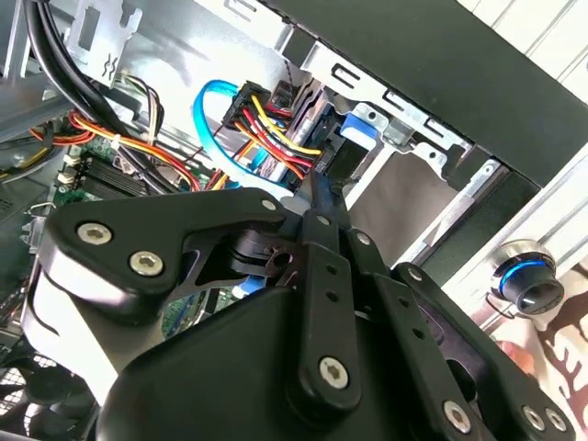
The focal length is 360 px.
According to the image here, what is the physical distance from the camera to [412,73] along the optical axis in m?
0.14

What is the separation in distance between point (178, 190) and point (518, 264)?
34.5cm

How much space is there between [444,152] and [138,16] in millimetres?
207

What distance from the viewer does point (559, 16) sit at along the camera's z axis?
0.932 ft

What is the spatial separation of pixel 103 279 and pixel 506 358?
98mm

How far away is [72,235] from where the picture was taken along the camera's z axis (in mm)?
69

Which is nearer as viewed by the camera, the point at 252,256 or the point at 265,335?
the point at 265,335

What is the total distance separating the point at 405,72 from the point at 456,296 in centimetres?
35.8

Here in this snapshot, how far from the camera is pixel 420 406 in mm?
66

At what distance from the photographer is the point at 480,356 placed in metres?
0.09

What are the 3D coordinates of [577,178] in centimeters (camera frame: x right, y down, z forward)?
(28.0, -3.9, 35.4)

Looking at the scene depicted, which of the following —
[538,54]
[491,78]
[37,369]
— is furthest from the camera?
[37,369]

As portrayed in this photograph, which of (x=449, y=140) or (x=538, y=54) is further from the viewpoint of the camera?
(x=538, y=54)

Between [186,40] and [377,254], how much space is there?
0.847ft

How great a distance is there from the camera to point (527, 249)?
380 millimetres

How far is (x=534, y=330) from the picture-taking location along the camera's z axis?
0.49 meters

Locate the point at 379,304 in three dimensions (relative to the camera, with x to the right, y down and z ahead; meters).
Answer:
(0.022, 0.022, 0.093)

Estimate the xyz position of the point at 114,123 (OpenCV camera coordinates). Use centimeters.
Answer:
(-11.5, -6.1, 23.2)

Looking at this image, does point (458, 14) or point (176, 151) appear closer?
point (458, 14)

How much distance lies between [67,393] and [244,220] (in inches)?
13.79

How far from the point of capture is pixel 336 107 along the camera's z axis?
168mm

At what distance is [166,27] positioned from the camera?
0.945ft

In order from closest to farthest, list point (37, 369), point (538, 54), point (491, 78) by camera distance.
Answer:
point (491, 78)
point (538, 54)
point (37, 369)
